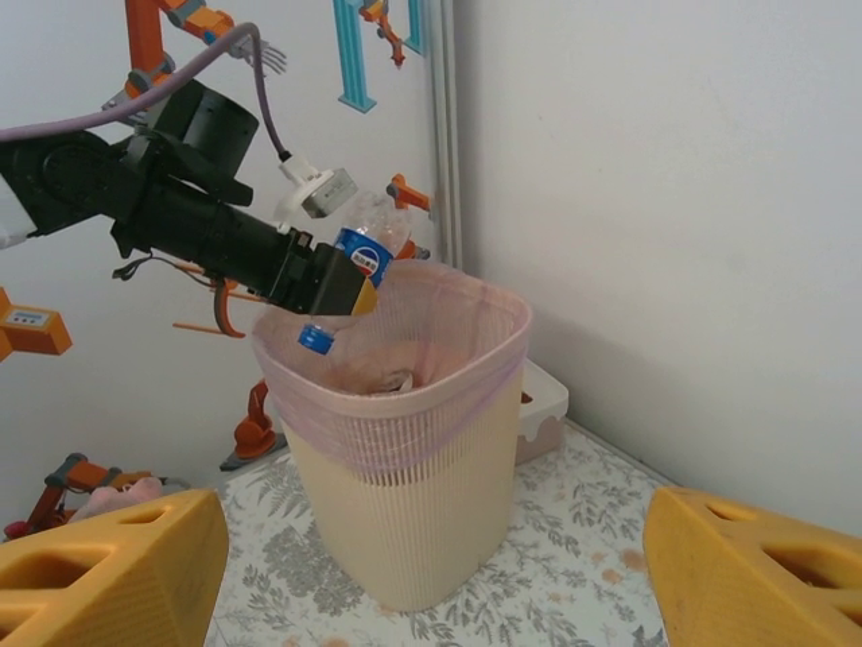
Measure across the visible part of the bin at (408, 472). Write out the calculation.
Actual size ≈ 24.0 cm
Edge pixels: (300, 475), (520, 395)
Size in the image = sqrt((520 - 300)^2 + (475 - 395)^2) = 234 px
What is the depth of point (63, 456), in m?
0.702
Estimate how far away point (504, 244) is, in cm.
92.2
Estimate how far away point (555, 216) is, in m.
0.802
